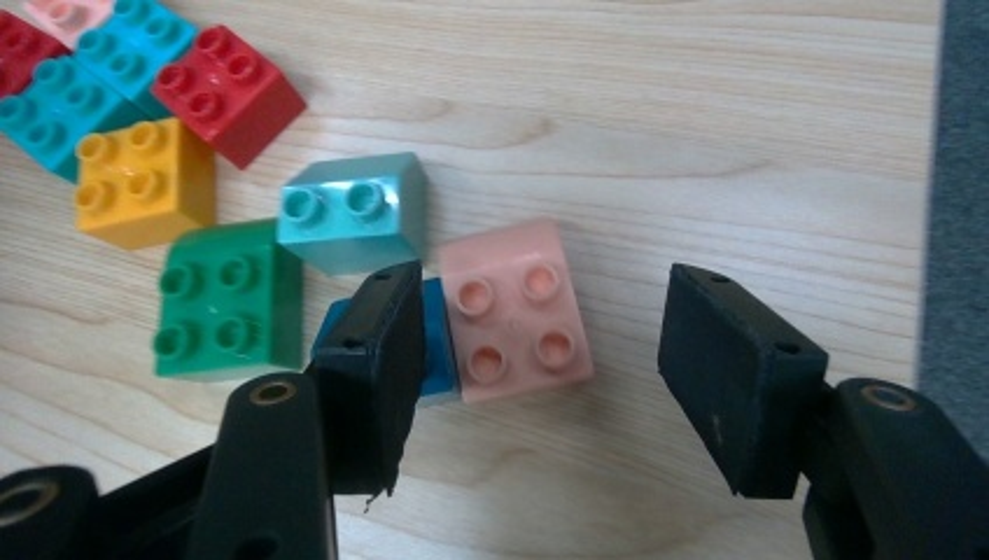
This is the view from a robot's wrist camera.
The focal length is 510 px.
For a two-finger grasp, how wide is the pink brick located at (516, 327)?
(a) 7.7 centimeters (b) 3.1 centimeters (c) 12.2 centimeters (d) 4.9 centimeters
b
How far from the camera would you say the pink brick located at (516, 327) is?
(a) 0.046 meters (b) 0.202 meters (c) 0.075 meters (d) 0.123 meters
d
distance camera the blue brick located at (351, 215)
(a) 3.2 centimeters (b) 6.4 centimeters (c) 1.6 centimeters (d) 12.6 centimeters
d
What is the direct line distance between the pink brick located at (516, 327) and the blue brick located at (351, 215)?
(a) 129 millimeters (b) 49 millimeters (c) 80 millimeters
b
